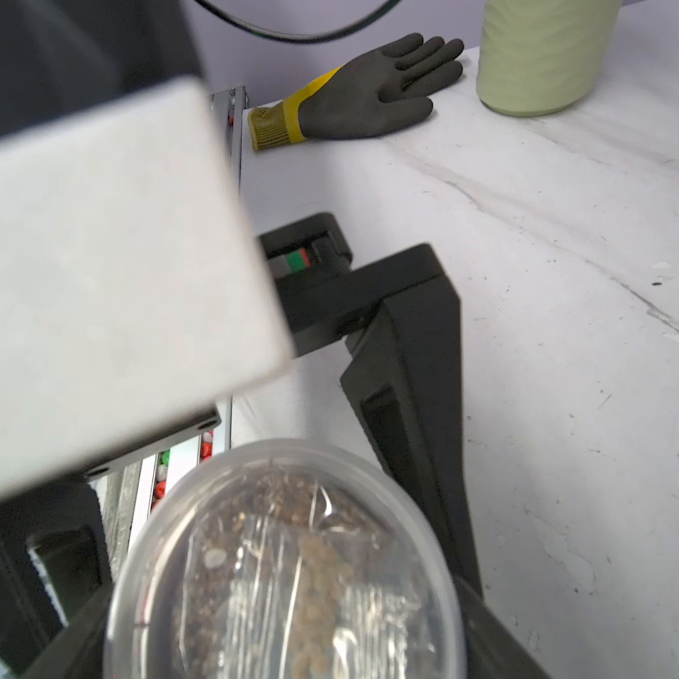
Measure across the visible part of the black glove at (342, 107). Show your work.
True span ≈ 22.7 cm
Edge pixels: (253, 145), (455, 61)
Span in pixels = √((455 − 253)² + (145 − 61)²) = 219 px
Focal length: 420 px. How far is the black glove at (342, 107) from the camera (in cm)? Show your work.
Depth = focal length × true span / span in pixels = 420 × 22.7 / 219 = 43.5 cm
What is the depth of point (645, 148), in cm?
33.1
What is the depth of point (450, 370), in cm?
10.5
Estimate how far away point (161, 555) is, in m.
0.09
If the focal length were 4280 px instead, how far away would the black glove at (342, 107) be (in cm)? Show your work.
Depth = focal length × true span / span in pixels = 4280 × 22.7 / 219 = 443.6 cm
